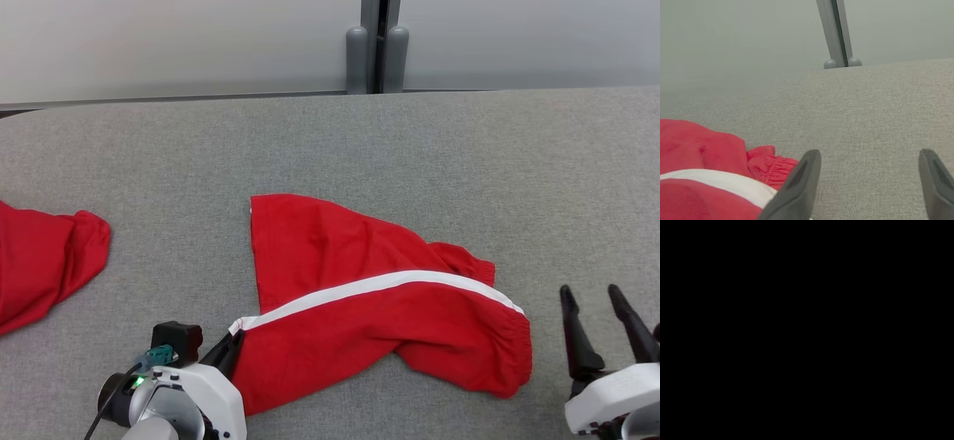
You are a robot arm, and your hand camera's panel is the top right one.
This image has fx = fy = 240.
Prompt: Next: the garment @ (663,203) or the spot at (944,139), which is closer to the camera?
Response: The garment @ (663,203).

Prompt: Next: the spot at (889,5) or the spot at (740,34), which is closer to the camera?
Response: The spot at (889,5).

Prompt: Next: the spot at (769,117) or the spot at (780,215), which is closer to the camera?
Response: The spot at (780,215).

Prompt: Next: the spot at (733,15) or the spot at (697,151), which is closer to the camera?
Response: The spot at (697,151).

Prompt: Estimate how far the garment @ (663,203) lies from the spot at (740,34) in the physical scene.
Response: 66.9cm.

Prompt: Tell me the distance between the spot at (889,5) and the spot at (944,139).
Response: 50.8cm.

